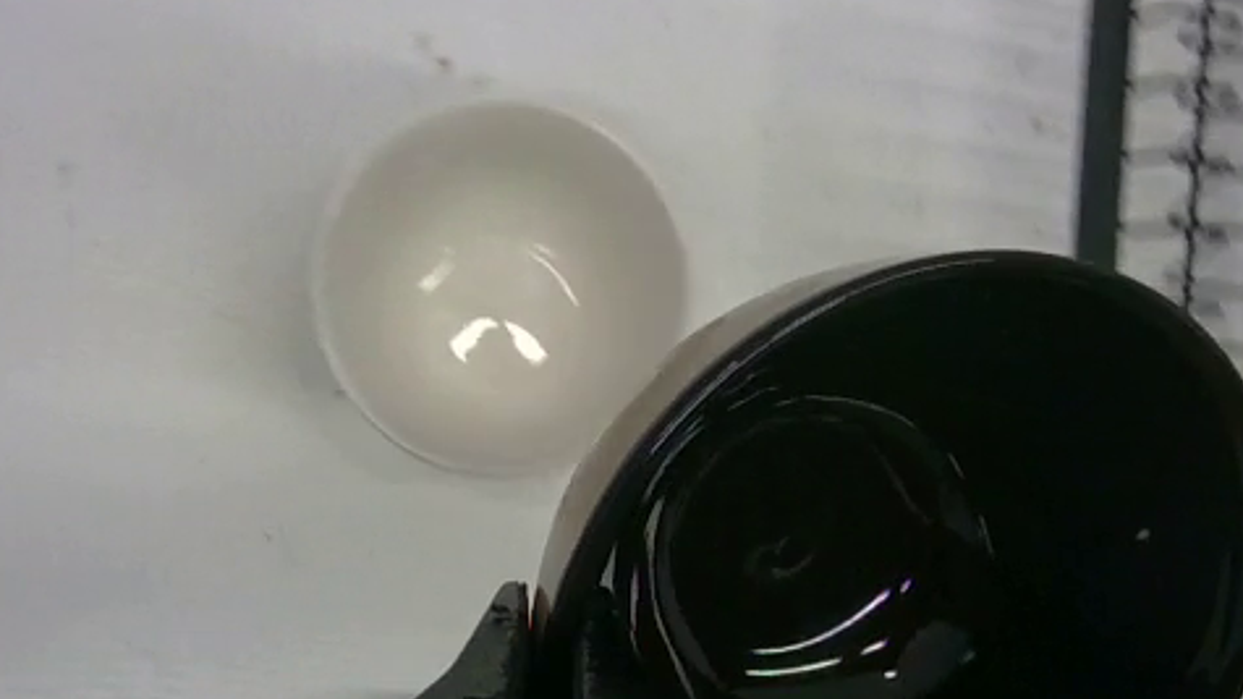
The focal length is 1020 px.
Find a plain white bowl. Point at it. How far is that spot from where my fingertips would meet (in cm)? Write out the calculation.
Where the fingertips would meet: at (552, 661), depth ≈ 14.8 cm
Plain white bowl: at (501, 255), depth ≈ 40.2 cm
Forward = object depth − fingertip depth = 40.2 − 14.8 = 25.4 cm
Right of the fingertips ≈ -3.4 cm
Down from the fingertips ≈ -11.8 cm
Straight-line distance = √(forward² + right² + down²) = √(25.4² + (-3.4)² + (-11.8)²) = 28.2 cm
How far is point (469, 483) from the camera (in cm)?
40.1
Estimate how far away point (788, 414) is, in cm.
19.4
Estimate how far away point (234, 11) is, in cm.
37.6
